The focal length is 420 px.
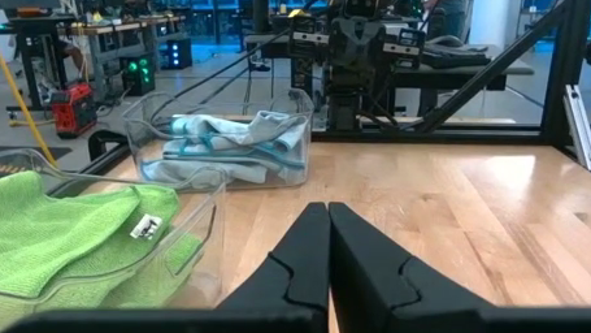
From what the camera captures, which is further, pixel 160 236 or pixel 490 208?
pixel 490 208

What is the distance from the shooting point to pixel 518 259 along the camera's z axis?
414mm

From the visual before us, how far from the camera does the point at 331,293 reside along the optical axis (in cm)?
9.5

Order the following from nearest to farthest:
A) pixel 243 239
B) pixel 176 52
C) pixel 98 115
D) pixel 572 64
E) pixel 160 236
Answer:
pixel 160 236 < pixel 243 239 < pixel 572 64 < pixel 98 115 < pixel 176 52

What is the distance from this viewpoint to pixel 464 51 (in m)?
1.130

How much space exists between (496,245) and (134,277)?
35.1cm

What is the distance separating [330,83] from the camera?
0.732 metres

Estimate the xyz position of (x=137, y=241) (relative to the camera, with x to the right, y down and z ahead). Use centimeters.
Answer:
(-12.6, 5.9, 33.5)

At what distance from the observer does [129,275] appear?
279 mm

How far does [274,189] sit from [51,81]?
4.058m

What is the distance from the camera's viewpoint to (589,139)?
0.659 metres

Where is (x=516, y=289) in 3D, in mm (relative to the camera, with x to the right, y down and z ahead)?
(192, 107, 370)

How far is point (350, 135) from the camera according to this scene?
29.78 inches

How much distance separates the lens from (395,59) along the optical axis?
0.594 metres

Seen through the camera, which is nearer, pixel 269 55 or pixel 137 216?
pixel 137 216

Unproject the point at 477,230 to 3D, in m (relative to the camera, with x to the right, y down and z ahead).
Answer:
(0.200, 0.070, 0.467)

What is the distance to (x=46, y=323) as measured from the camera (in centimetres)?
3.5

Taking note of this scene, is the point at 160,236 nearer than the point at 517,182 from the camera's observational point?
Yes

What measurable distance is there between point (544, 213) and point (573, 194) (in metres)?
0.084

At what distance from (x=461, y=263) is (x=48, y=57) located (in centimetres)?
428.5

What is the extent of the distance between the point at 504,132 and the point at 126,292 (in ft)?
2.281

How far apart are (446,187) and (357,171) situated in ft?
0.423

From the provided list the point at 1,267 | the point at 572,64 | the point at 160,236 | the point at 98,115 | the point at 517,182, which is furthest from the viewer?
the point at 98,115
